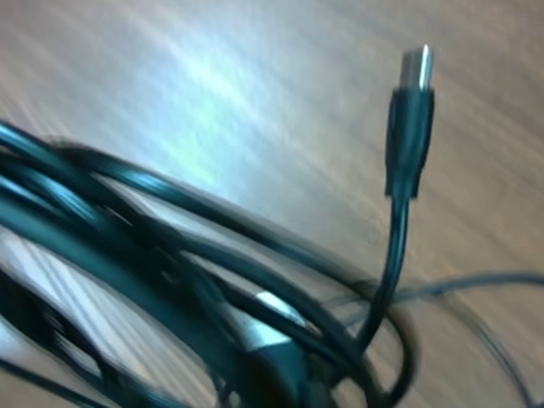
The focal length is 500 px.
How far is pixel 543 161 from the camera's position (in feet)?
1.369

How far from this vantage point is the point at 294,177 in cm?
44.4

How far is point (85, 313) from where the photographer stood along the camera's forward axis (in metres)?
0.431

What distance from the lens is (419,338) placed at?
0.385m

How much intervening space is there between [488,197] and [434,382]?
0.160m

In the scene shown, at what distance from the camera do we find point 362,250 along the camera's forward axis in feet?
1.360

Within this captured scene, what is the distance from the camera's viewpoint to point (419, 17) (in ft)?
1.572

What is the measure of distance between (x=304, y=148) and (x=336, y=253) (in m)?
0.102

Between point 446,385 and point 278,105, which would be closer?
point 446,385

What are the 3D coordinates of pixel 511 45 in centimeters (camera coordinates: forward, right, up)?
(45.7, 22.2, 14.7)

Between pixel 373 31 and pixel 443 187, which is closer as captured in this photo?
pixel 443 187

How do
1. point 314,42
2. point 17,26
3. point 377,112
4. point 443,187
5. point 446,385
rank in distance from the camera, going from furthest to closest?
point 17,26 > point 314,42 > point 377,112 > point 443,187 > point 446,385

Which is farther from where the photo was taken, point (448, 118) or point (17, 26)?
point (17, 26)

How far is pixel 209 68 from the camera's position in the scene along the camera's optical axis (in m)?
0.493

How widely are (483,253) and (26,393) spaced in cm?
39.8

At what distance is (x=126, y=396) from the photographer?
0.405 meters

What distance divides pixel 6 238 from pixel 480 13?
492mm

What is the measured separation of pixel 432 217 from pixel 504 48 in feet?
0.587

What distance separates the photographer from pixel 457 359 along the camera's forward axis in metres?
0.376

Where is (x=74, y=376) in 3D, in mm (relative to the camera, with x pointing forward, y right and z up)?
(419, -166, -146)

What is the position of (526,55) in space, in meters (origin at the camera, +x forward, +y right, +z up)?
(0.451, 0.234, 0.135)

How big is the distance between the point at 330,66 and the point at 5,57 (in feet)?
1.113

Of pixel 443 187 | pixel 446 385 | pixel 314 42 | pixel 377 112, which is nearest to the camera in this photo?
pixel 446 385
